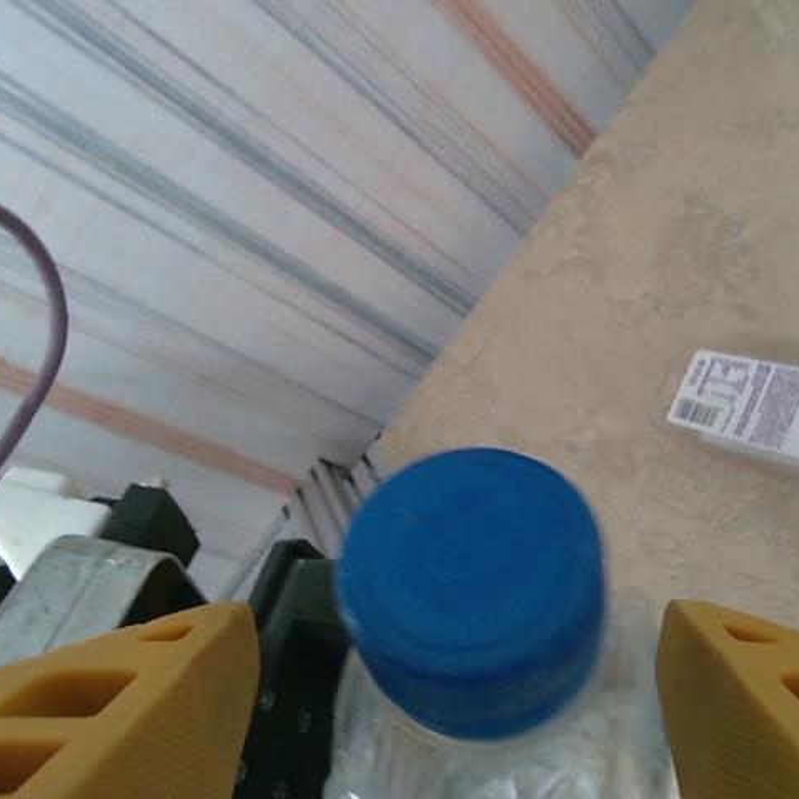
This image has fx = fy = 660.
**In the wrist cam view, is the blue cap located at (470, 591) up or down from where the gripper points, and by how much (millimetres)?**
up by 3 millimetres

